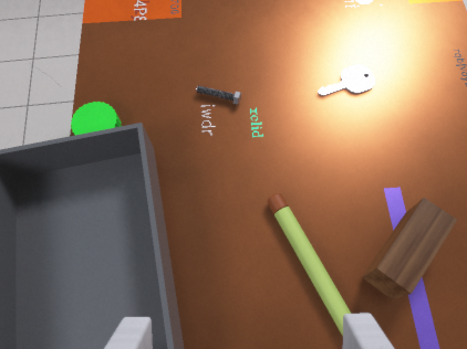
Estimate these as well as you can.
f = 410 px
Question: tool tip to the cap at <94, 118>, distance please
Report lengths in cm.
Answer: 22.0 cm away.

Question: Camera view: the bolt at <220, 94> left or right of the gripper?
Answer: I'm going with left.

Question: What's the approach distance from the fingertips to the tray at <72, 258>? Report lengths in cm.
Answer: That'd be 13.4 cm.

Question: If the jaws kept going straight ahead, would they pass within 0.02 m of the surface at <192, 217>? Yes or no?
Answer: No

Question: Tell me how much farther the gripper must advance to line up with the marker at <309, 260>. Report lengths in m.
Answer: That'd be 0.125 m.

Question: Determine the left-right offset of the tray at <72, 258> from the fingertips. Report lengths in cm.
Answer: I'd say 11.4 cm left.

